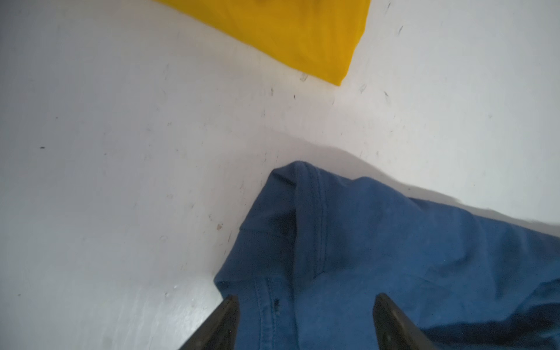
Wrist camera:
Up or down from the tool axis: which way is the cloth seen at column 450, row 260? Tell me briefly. Shift down.
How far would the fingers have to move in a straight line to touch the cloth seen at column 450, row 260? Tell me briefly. Around 5.2 inches to the cloth seen at column 450, row 260.
